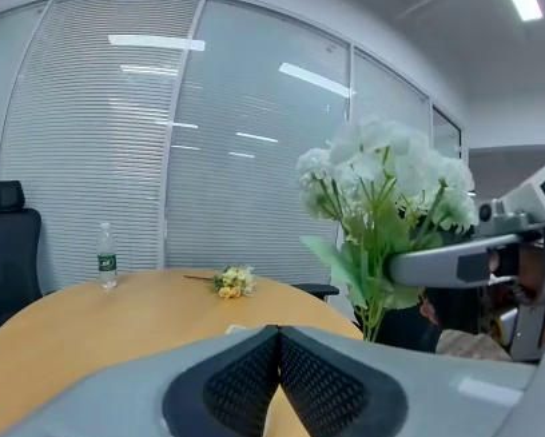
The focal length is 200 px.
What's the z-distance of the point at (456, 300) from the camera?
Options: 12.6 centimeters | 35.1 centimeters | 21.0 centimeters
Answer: 12.6 centimeters
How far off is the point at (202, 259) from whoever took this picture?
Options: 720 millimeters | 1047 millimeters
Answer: 1047 millimeters
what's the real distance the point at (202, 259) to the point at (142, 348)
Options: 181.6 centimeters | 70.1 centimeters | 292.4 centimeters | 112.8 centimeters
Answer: 70.1 centimeters
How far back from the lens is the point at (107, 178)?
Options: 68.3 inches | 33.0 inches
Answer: 33.0 inches
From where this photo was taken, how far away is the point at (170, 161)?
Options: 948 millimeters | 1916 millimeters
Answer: 948 millimeters
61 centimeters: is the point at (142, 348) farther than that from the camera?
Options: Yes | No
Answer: No
